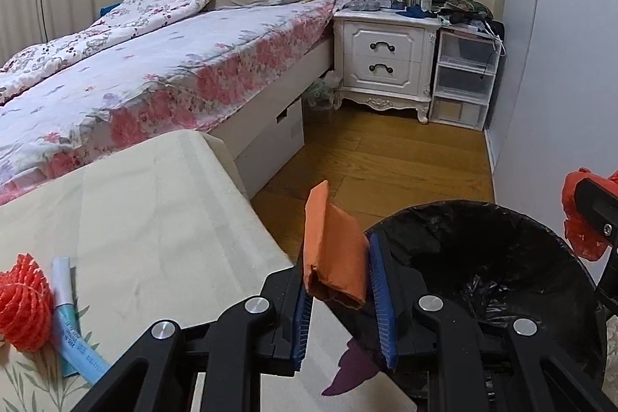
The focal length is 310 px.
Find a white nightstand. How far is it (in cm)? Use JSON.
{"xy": [384, 52], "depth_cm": 148.1}
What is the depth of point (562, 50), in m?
0.626
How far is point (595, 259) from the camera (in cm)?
12.3
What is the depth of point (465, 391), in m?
0.045
